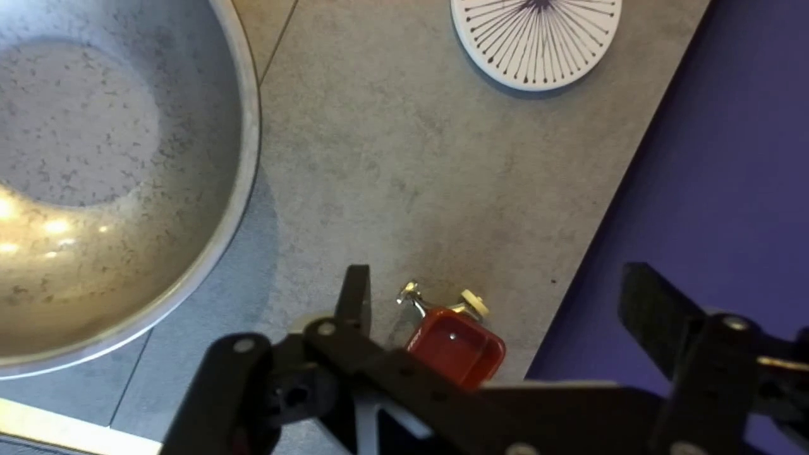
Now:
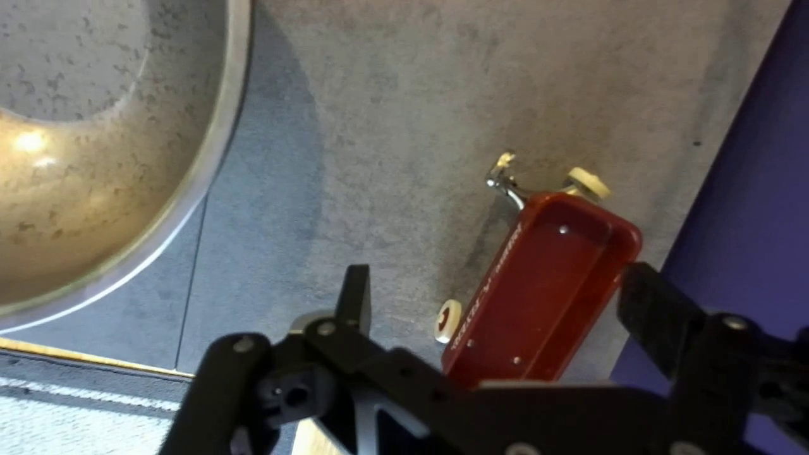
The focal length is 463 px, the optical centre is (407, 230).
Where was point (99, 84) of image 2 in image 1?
[106, 182]
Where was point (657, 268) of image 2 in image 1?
[522, 371]
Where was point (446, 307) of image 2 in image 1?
hidden
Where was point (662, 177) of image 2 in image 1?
[529, 303]
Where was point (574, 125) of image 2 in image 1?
[468, 258]
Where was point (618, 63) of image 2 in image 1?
[501, 219]
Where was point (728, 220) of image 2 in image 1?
[572, 340]
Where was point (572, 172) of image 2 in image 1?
[464, 292]
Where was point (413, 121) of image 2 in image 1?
[350, 240]
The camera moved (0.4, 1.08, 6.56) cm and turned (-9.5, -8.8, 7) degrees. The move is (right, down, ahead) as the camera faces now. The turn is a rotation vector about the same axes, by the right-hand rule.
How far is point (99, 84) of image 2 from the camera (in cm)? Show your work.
In image 1: (106, 182)
Lens distortion: small
Without the rotation = (106, 182) rotated by (9.5, 8.8, -7) degrees = (185, 141)
Disparity in x = 185 - 99 = 86 px
Pixels from centre = 185 - 407 = -222 px
Depth = (focal length · move right - pixels from centre · move ahead) / disparity = (463 · 0.4 - (-222) · 6.56) / 86 = (185.2 - (-1456.32)) / 86 = 1641.52 / 86 = 19.1 cm
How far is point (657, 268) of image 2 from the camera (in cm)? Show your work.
In image 1: (522, 371)
Lens distortion: small
Without the rotation = (522, 371) rotated by (9.5, 8.8, -7) degrees = (608, 276)
Disparity in x = 608 - 657 = -49 px
Pixels from centre = 608 - 407 = 201 px
Depth = (focal length · move right - pixels from centre · move ahead) / disparity = (463 · 0.4 - 201 · 6.56) / (-49) = (185.2 - 1318.56) / (-49) = -1133.36 / (-49) = 23.1 cm
